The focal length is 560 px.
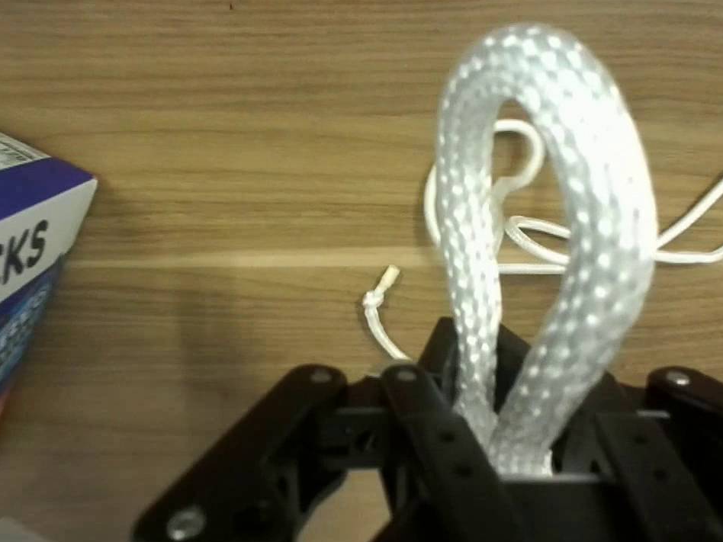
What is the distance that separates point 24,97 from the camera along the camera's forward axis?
0.933 ft

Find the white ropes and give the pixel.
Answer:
[608,219]

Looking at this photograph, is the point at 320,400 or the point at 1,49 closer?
the point at 320,400

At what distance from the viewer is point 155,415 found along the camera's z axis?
35.5 cm

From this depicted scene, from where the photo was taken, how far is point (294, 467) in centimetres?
9.9

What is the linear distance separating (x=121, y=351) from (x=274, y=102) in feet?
0.571

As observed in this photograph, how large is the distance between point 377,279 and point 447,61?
0.415 feet

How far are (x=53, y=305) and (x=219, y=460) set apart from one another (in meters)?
0.276

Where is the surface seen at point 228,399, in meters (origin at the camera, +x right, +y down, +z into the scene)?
(-0.084, 0.081, 0.354)

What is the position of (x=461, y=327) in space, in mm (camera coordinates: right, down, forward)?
(26, 15, 144)

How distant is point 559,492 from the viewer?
0.091 meters

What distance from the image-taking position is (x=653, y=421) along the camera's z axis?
0.100 m

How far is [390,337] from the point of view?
1.136ft

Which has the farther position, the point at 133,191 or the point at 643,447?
the point at 133,191

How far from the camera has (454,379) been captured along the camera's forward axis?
12.6 centimetres

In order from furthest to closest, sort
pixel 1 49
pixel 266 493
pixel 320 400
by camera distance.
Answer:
pixel 1 49, pixel 320 400, pixel 266 493

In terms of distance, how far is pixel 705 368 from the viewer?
1.203 feet
